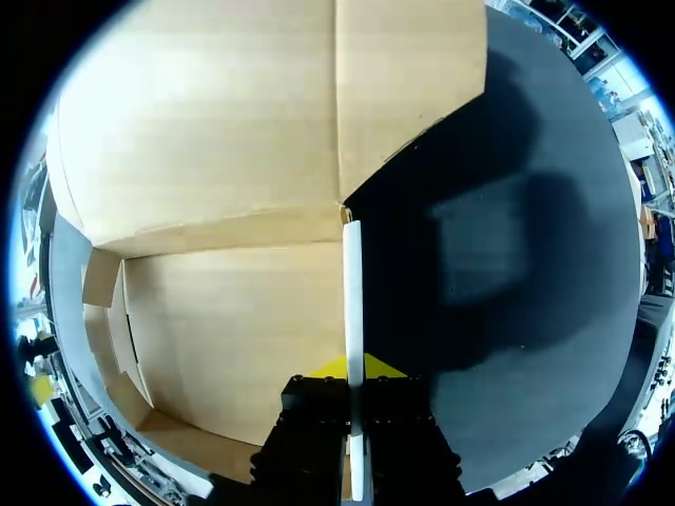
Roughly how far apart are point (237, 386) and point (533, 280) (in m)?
0.237

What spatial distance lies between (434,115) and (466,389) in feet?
0.590

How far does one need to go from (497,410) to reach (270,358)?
0.175 metres

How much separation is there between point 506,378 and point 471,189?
128mm

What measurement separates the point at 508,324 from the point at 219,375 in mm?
224

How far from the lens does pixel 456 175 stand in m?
0.114

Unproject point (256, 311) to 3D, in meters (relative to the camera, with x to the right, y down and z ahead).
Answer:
(-0.070, 0.030, 0.149)

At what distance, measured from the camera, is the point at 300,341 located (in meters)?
0.149

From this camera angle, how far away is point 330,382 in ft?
0.254

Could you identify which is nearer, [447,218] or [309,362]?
[447,218]

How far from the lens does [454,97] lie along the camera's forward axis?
110mm

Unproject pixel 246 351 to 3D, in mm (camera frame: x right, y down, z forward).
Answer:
(-83, 63, 150)

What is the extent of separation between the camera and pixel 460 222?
116 mm

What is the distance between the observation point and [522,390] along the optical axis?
0.111 m

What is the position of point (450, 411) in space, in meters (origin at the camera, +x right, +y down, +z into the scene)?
(0.066, 0.096, 0.117)

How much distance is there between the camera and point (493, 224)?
0.113 metres

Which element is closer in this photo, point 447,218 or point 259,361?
point 447,218

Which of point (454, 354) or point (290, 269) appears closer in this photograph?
point (454, 354)

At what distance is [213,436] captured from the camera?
15.1 cm

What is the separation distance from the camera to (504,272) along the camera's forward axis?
11.2 centimetres

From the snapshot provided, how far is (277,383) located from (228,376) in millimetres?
47
